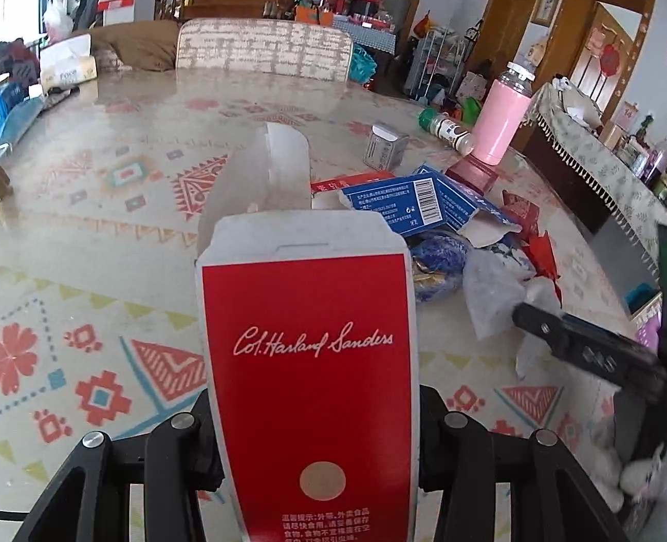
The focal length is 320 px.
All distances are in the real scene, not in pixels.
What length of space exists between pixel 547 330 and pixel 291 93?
0.532 metres

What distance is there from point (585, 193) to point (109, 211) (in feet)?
5.983

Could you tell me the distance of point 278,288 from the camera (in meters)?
0.070

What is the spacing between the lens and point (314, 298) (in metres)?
0.071

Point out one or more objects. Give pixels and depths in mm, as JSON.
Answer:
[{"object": "red carton", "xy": [309, 388], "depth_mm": 67}]

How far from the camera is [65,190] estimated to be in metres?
0.226

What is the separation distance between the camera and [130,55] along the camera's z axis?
1.689 ft

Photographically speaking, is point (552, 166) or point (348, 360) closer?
point (348, 360)

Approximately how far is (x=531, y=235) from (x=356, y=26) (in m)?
2.778

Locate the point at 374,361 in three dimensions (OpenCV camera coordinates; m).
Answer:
(0.010, 0.021, 0.070)

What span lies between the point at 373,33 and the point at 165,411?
3.026 m

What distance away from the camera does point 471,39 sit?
276.8 cm

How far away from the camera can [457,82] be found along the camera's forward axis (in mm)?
3172

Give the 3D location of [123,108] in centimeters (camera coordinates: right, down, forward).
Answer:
(-32.8, -26.1, 36.9)

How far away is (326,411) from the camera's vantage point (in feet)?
0.219

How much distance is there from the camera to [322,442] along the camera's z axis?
65 millimetres

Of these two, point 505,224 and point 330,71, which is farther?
point 330,71

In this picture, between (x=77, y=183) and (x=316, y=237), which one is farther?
(x=77, y=183)
